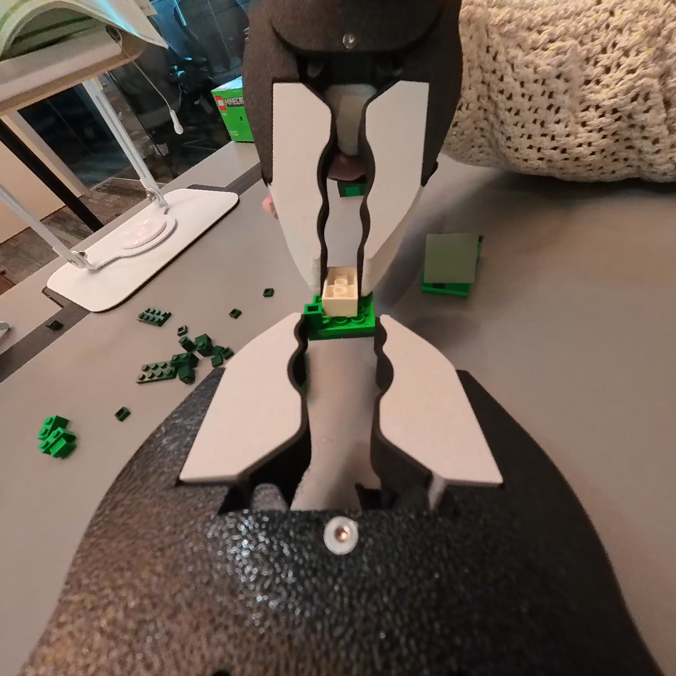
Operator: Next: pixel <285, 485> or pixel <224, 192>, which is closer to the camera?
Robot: It's pixel <285, 485>.
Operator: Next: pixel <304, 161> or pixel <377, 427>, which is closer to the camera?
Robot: It's pixel <377, 427>.
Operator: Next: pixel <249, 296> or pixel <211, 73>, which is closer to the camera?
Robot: It's pixel <249, 296>.
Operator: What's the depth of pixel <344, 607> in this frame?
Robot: Looks like 4.2 centimetres.
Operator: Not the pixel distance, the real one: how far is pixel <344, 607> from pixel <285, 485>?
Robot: Approximately 3.5 centimetres.
